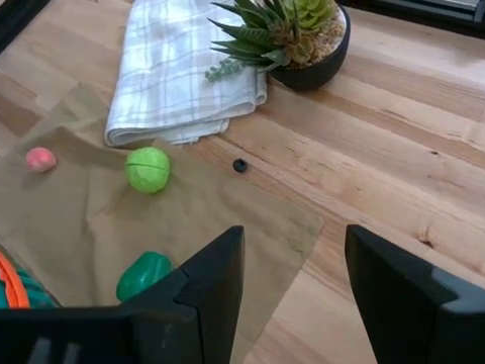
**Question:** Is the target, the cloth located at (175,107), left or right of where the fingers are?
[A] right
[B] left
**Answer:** B

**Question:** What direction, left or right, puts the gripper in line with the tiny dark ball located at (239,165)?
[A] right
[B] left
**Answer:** B

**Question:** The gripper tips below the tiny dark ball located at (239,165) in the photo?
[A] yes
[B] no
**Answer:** A

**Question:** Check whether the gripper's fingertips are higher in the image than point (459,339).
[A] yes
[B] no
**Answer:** A

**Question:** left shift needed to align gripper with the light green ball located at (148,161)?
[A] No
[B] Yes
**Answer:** B

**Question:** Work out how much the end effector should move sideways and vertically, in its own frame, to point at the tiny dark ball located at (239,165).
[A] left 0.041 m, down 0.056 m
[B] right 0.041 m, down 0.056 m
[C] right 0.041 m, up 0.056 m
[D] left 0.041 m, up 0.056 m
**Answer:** A

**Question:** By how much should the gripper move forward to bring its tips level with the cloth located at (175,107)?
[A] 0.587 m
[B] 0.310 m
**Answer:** B

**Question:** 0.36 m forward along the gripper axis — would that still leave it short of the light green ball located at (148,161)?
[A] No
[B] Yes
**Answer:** A

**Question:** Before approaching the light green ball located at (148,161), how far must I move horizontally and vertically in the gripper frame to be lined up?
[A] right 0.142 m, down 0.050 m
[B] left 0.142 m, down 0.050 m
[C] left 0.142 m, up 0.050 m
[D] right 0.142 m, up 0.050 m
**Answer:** B

